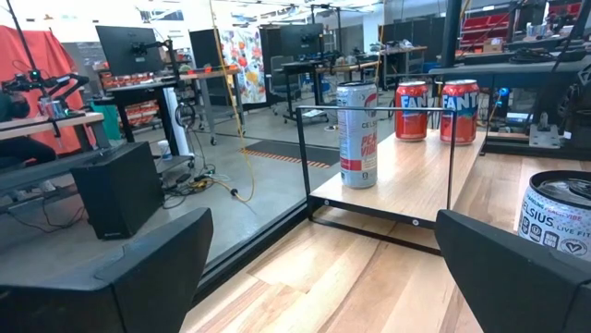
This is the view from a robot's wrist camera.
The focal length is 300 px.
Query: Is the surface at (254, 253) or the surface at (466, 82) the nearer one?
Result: The surface at (254, 253).
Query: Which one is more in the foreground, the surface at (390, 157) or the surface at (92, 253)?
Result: The surface at (390, 157).
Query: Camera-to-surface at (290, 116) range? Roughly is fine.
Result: 505 cm.
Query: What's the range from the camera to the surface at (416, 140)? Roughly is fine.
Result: 64 cm.
